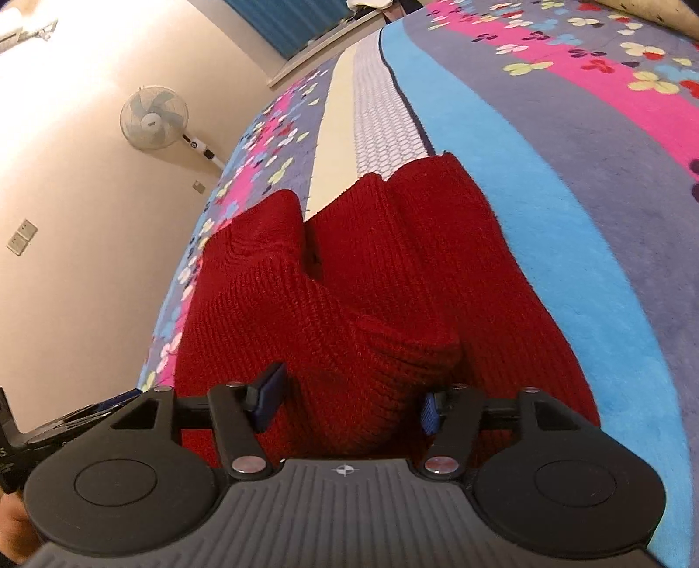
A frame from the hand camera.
In camera coordinates, the point at 494,48 has a depth of 0.436 meters.
The Euclidean distance from the point at 518,210 to the point at 490,74 measures 0.315 meters.
Comparing the point at 95,292 and the point at 156,260, the smaller distance from the camera belongs to the point at 95,292.
Measured from the camera, the farther of the point at 164,352 and the point at 108,306 is the point at 108,306.
The distance between the lens and the point at 490,74 is 0.387 meters.
The camera is separated from the point at 518,210 by 0.239 meters.
Between the point at 108,306 and the point at 494,48, the distance is 1.669 meters.
